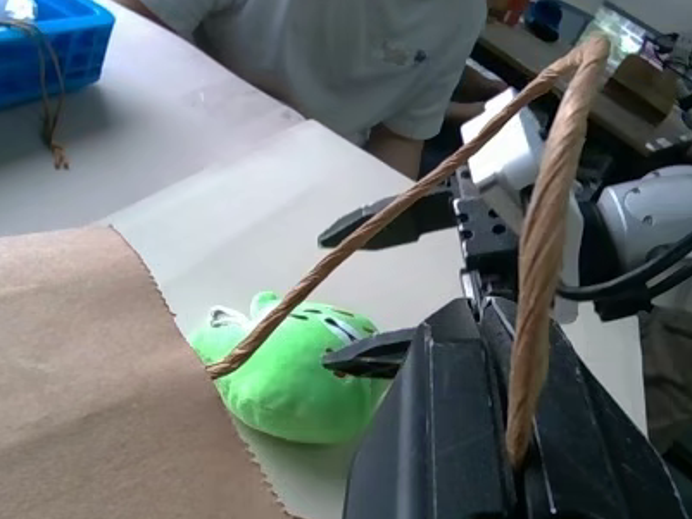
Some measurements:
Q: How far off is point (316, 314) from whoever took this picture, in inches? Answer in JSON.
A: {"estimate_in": 13.3}
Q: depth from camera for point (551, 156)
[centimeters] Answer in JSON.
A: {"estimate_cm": 6.5}
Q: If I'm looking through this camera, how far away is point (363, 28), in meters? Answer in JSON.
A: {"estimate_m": 0.873}
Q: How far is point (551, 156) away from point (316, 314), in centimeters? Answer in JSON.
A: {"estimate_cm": 27.7}
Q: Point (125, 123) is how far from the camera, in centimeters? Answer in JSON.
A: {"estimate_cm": 53.6}
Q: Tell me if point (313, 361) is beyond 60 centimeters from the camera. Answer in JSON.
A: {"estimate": false}
